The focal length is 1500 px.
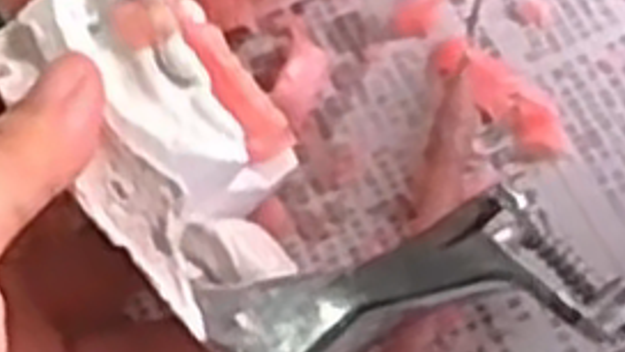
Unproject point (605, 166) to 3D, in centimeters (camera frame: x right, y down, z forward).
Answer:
(7.3, -0.2, 36.7)

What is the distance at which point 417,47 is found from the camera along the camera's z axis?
387 mm

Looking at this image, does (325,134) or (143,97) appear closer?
(143,97)

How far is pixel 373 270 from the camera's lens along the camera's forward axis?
0.281 m

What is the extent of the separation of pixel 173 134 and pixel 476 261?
0.211 feet

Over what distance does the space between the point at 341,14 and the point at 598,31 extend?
0.067 m

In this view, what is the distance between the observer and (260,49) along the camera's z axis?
1.280ft

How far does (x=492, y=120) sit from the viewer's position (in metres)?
0.375

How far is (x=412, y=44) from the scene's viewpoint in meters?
0.387

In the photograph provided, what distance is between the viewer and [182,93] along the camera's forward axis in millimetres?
299

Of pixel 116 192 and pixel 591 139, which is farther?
pixel 591 139

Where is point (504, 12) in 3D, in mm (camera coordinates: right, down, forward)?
(50, -43, 389)

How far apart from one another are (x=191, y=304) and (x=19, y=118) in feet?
0.157

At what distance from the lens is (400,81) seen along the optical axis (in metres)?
0.384

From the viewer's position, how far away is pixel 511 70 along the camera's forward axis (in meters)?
0.381

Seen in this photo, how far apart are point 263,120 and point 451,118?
4.9 centimetres

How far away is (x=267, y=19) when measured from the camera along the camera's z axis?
1.281ft

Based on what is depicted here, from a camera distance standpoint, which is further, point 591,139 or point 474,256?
point 591,139

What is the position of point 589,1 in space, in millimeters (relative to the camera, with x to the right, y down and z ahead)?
(72, -46, 389)

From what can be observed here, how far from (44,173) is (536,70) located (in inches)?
5.84

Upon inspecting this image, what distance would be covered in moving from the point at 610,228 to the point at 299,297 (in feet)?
0.344
